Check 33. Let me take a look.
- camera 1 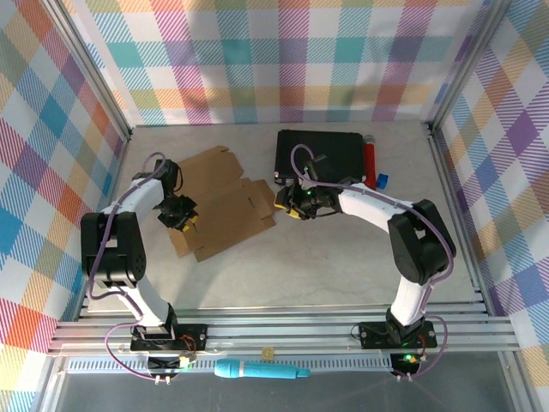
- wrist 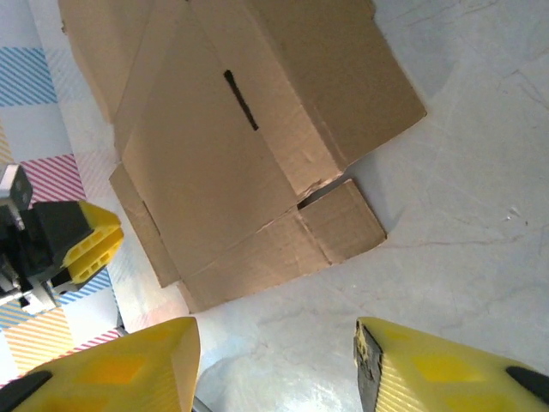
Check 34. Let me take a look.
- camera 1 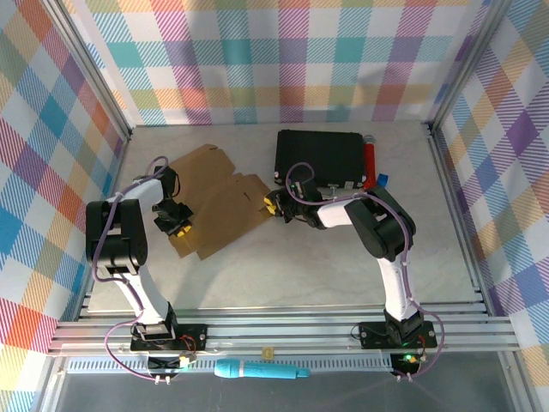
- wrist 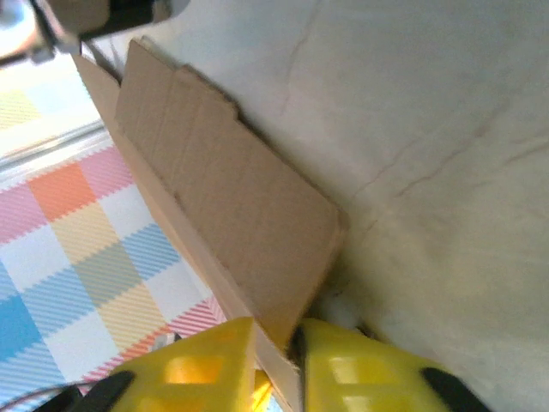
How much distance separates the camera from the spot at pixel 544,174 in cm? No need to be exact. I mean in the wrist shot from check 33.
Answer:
11 cm
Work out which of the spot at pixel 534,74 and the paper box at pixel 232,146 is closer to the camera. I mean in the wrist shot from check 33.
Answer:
the spot at pixel 534,74
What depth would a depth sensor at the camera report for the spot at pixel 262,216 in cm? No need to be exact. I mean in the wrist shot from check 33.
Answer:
23 cm
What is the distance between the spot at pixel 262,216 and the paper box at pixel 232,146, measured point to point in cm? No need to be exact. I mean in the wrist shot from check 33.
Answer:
5 cm
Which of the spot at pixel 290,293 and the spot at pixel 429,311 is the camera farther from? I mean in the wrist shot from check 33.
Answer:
the spot at pixel 290,293
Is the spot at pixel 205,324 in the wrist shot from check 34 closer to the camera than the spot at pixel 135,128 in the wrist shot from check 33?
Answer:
no
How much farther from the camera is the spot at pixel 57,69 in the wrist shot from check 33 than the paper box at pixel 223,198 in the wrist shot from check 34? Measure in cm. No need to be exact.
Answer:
38 cm
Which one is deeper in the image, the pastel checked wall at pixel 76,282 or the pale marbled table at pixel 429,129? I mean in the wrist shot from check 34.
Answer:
the pastel checked wall
